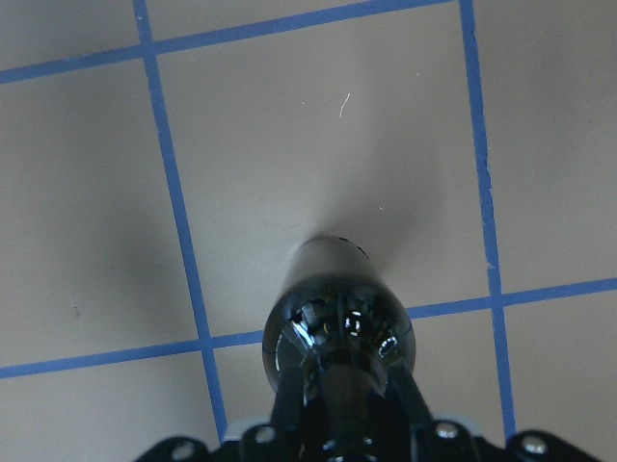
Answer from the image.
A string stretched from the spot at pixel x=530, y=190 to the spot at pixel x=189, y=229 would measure 271 mm.
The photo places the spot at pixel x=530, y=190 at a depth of 346 mm.
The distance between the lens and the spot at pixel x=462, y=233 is 353 mm.
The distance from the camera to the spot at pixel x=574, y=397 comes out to 370 mm.
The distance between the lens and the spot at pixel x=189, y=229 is 360 mm.
